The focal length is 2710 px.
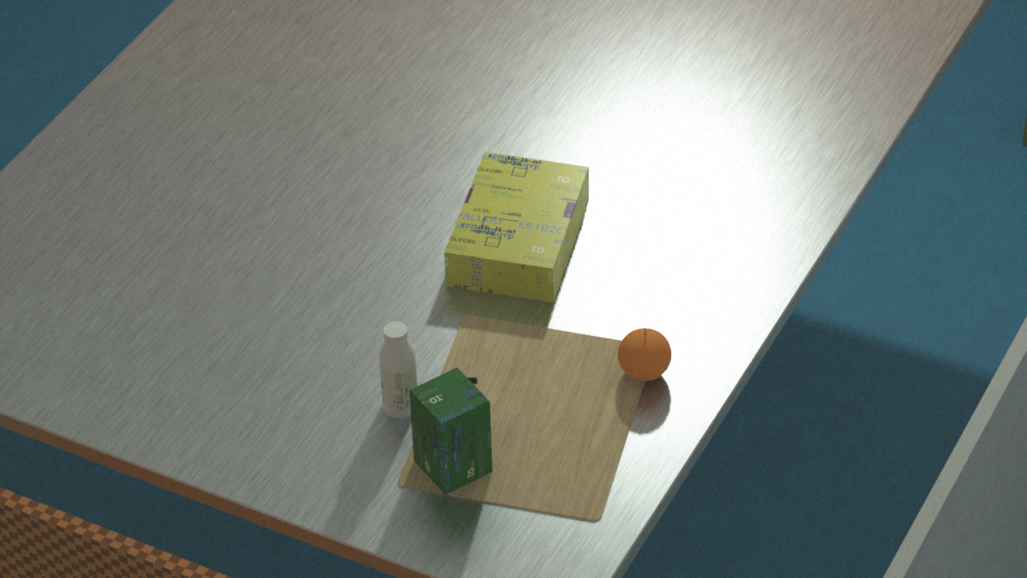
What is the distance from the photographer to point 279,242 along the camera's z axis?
3712mm

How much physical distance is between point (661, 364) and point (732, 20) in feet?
2.619

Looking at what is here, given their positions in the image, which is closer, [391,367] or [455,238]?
[391,367]

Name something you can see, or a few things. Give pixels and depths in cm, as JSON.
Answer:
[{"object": "box", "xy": [517, 227], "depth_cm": 363.1}]

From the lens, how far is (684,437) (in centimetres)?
341.8

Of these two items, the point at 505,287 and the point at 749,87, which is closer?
the point at 505,287

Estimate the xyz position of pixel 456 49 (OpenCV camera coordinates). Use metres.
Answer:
(-0.085, -0.356, 4.026)

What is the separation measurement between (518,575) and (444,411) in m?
0.217

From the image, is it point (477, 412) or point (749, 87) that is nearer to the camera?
point (477, 412)

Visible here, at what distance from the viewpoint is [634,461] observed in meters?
3.388

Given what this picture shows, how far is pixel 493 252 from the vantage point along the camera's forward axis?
3595 millimetres

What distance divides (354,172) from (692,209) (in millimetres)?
480

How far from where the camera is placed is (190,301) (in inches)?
142.75

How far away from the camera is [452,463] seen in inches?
130.75

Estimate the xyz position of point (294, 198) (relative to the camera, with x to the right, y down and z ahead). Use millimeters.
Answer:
(-305, -126, 3779)

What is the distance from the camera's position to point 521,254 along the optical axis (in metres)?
3.591

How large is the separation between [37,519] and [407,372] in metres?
0.565

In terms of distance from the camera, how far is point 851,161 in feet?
12.512
